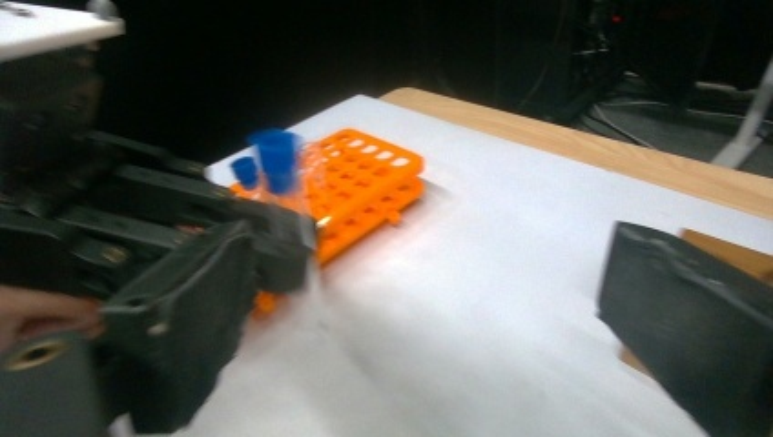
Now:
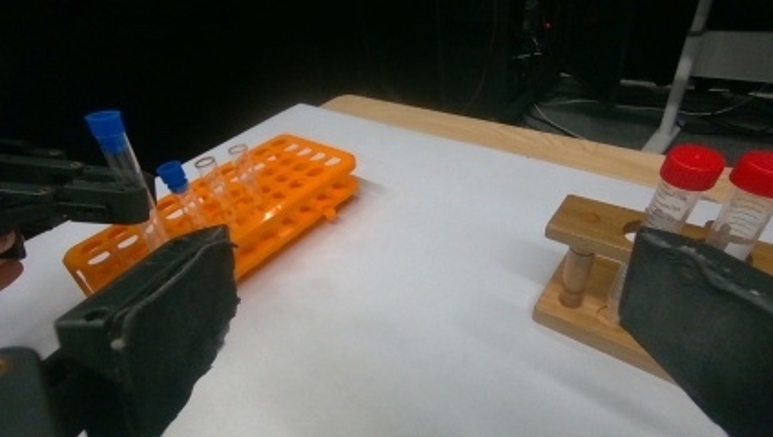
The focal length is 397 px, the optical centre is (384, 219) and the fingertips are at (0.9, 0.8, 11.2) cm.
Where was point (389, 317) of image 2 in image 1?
[456, 337]
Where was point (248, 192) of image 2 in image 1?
[313, 188]
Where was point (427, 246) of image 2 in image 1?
[497, 262]
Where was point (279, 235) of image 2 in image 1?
[342, 236]
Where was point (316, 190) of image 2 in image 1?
[381, 191]
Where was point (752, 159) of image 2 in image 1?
out of view
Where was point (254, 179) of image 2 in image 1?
[318, 175]
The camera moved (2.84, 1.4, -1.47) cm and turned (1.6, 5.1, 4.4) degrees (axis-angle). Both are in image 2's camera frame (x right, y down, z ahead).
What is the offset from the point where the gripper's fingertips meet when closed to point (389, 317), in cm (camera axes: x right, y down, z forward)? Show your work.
Match in image 1: (456, 337)
Lens distortion: small
With the camera's turn undone = (456, 337) rotated by (-1.6, -5.1, -4.4) degrees = (430, 343)
Disparity in x = 430 − 389 = 41 px
Pixels from centre = 430 − 384 = 46 px
Depth = (focal length × move right − pixels from centre × move ahead) ÷ disparity = (397 × 2.84 − 46 × (-1.47)) ÷ 41 = (1127.48 − (-67.62)) ÷ 41 = 1195.1 ÷ 41 = 29.1 cm
Right of the camera = (x − centre x) × depth ÷ focal length = (389 − 384) × 29.1 ÷ 397 = 0.4 cm
Down from the camera = (y − centre y) × depth ÷ focal length = (317 − 219) × 29.1 ÷ 397 = 7.2 cm
From the fingertips = (right, down, depth) − fingertips = (0.4, 7.2, 29.1) − (0.9, 0.8, 11.2) = (-0.5, 6.4, 17.9) cm
Is that point where the fingertips would close? no
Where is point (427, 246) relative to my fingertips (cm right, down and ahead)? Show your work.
Match in image 1: (497, 262)
Lens distortion: small
With the camera's turn undone = (497, 262) rotated by (-1.6, -5.1, -4.4) degrees = (463, 265)
Disparity in x = 463 − 427 = 36 px
Pixels from centre = 463 − 384 = 79 px
Depth = (focal length × move right − pixels from centre × move ahead) ÷ disparity = (397 × 2.84 − 79 × (-1.47)) ÷ 36 = (1127.48 − (-116.13)) ÷ 36 = 1243.61 ÷ 36 = 34.5 cm
Right of the camera = (x − centre x) × depth ÷ focal length = (427 − 384) × 34.5 ÷ 397 = 3.7 cm
Down from the camera = (y − centre y) × depth ÷ focal length = (246 − 219) × 34.5 ÷ 397 = 2.3 cm
From the fingertips = (right, down, depth) − fingertips = (3.7, 2.3, 34.5) − (0.9, 0.8, 11.2) = (2.8, 1.5, 23.3) cm
Is that point where the fingertips would close? no
